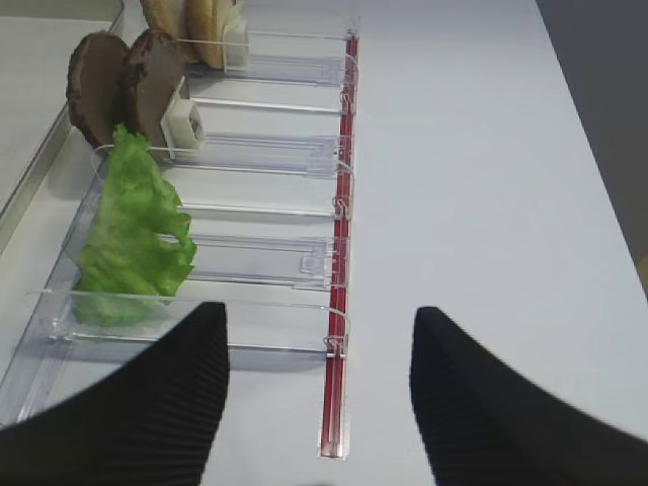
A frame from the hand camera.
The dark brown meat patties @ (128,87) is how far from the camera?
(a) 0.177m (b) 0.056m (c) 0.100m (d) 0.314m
d
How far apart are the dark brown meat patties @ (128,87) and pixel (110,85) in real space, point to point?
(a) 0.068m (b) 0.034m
b
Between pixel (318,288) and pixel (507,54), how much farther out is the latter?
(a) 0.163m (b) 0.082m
a
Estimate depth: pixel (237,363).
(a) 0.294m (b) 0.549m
a
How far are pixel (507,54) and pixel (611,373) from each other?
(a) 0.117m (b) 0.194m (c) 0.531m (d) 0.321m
d
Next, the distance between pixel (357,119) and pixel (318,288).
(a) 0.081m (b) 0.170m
b
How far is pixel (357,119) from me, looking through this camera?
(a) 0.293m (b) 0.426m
b
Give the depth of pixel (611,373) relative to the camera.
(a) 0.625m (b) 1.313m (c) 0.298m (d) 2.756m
c
